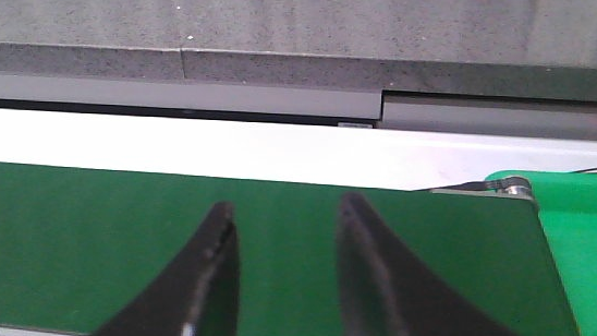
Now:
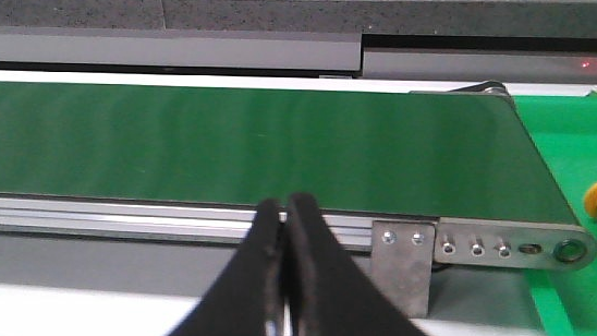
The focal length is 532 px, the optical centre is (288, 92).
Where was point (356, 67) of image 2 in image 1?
[376, 116]
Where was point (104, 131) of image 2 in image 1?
[129, 240]
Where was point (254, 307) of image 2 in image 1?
on the gripper
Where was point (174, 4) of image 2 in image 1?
[194, 57]
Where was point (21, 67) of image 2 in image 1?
[42, 105]
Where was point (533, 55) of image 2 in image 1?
[557, 112]
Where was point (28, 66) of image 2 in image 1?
[49, 104]
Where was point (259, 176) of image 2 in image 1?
[282, 312]
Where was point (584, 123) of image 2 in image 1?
out of view
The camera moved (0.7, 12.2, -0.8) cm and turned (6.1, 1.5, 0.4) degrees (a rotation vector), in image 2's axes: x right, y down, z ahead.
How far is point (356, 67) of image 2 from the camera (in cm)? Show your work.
Match in image 1: (376, 116)
Lens distortion: small
Without the rotation = (376, 116) rotated by (-6.1, -1.5, -0.4) degrees = (363, 172)
Shift in y = 172 - 67 = 105 px
Pixels from centre = 172 - 92 = 80 px
Depth = (focal length × move down - pixels from centre × move ahead) / shift = (532 × 12.2 - 80 × (-0.8)) / 105 = (6490.4 - (-64)) / 105 = 6554.4 / 105 = 62.4 cm
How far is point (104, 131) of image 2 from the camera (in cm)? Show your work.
Match in image 1: (129, 240)
Lens distortion: small
Without the rotation = (129, 240) rotated by (-6.1, -1.5, -0.4) degrees = (109, 306)
Shift in y = 306 - 131 = 175 px
Pixels from centre = 306 - 92 = 214 px
Depth = (focal length × move down - pixels from centre × move ahead) / shift = (532 × 12.2 - 214 × (-0.8)) / 175 = (6490.4 - (-171.2)) / 175 = 6661.6 / 175 = 38.1 cm
